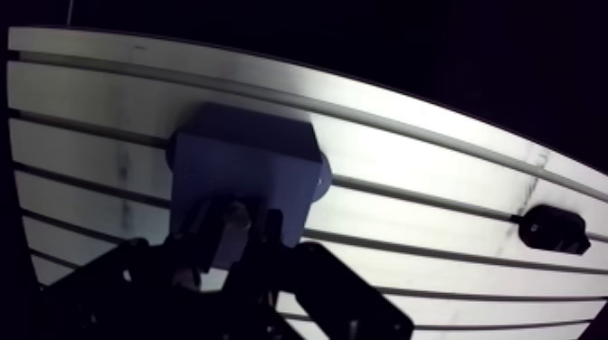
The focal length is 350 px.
Depth of the surface at (393, 307) from the viewer? Tell me briefly.
Somewhere near 9.7 cm.
which one is more distant the surface at (263, 230) or the surface at (135, 39)
Tell me briefly.
It's the surface at (135, 39).
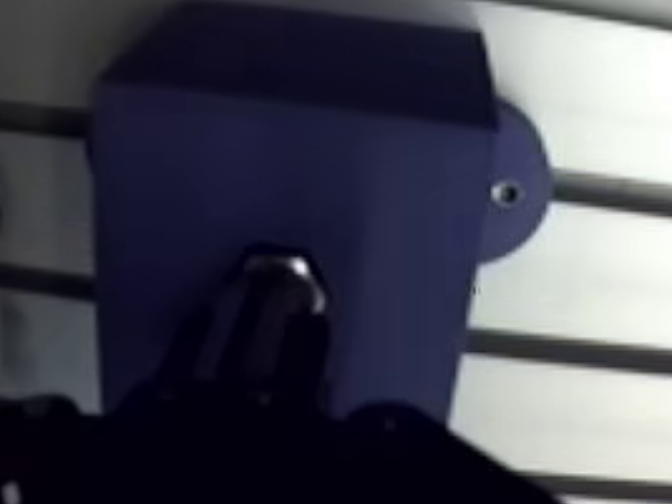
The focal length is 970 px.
Depth of the surface at (572, 245) from the viewer? Tell me briefly.
Somewhere near 25.2 cm.
which one is more distant the surface at (434, 361) or the surface at (605, 28)
Tell me briefly.
It's the surface at (605, 28).
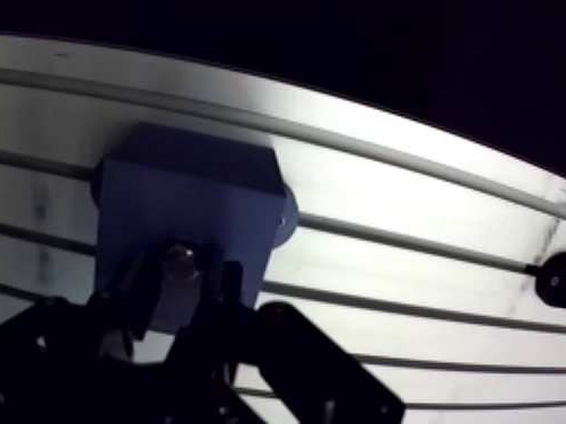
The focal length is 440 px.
Depth of the surface at (80, 126) from the viewer? Tell me briefly.
Somewhere near 21.9 cm.
which one is more distant the surface at (283, 203) or the surface at (67, 201)
Tell me briefly.
It's the surface at (67, 201).
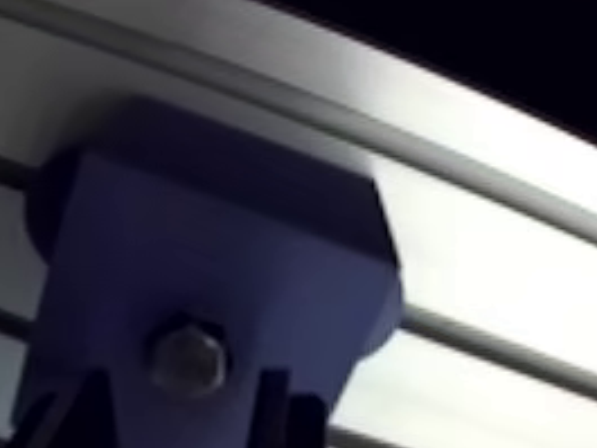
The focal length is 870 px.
Depth of the surface at (404, 190) from the viewer? Tell me briefly.
Somewhere near 25.8 cm.
